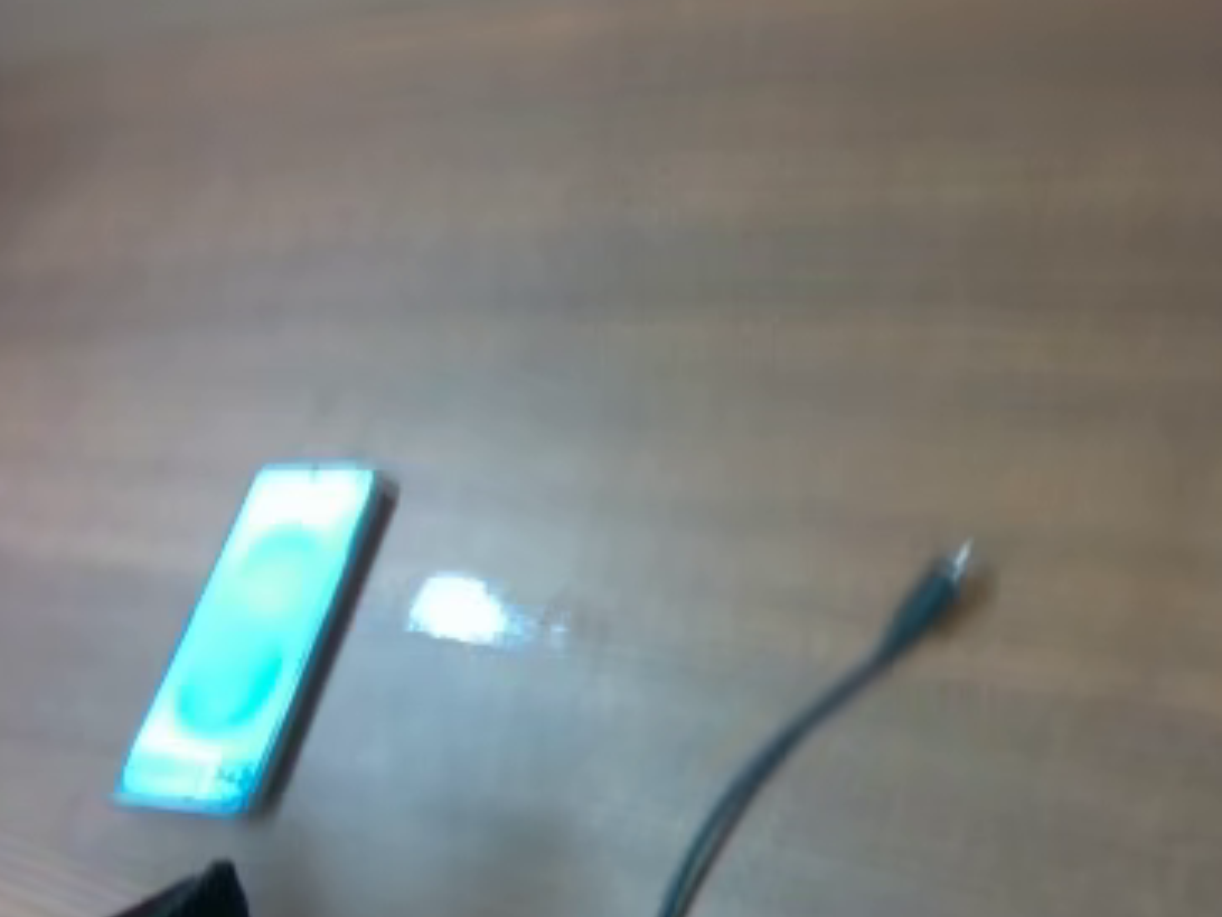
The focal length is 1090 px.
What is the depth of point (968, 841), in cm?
31.5
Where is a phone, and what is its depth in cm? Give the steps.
Position in the image: (229, 710)
Endpoints: (184, 810), (341, 465)
Apparent size = √((341 - 184)² + (810 - 465)²) = 379 px
Actual size ≈ 14.7 cm
Depth = focal length · actual size / apparent size = 1090 · 14.7 / 379 = 42.3 cm
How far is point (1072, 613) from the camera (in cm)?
34.1
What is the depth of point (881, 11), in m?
0.525
